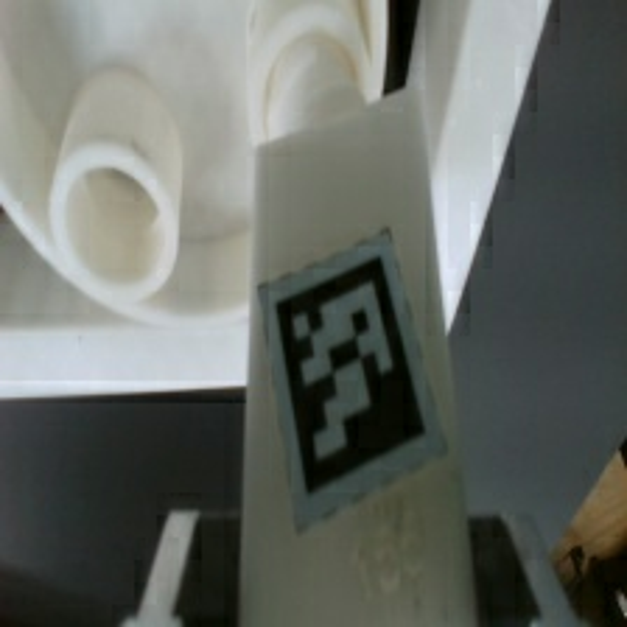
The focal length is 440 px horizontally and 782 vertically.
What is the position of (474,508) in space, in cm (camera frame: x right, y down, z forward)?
(10.5, 7.5, 29.6)

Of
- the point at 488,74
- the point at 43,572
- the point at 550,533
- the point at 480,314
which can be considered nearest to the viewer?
the point at 488,74

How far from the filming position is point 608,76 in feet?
0.504

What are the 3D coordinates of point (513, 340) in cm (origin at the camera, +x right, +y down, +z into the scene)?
(9.5, 0.9, 21.6)

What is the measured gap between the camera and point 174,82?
128 millimetres

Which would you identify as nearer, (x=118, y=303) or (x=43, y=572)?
(x=118, y=303)

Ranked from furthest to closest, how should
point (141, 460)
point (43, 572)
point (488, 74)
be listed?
point (43, 572), point (141, 460), point (488, 74)

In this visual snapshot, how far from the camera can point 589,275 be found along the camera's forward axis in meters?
0.201

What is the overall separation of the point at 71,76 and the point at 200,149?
35 millimetres

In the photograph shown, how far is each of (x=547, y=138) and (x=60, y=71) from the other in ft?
0.521

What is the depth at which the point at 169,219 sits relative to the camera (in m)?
0.115

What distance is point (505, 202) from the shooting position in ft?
0.573

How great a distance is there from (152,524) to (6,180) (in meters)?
0.176

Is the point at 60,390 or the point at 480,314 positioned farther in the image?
the point at 480,314

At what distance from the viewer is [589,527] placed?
2064 mm

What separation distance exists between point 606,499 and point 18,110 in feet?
7.674

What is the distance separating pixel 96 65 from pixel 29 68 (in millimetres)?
16

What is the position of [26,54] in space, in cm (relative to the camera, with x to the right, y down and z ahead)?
(-7.4, -3.6, 11.3)

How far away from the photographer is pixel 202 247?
0.142 m

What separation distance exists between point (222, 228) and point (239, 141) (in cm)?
1.7

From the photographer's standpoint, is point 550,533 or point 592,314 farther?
point 550,533

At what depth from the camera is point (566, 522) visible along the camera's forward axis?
0.323 meters

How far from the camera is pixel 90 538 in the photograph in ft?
0.845
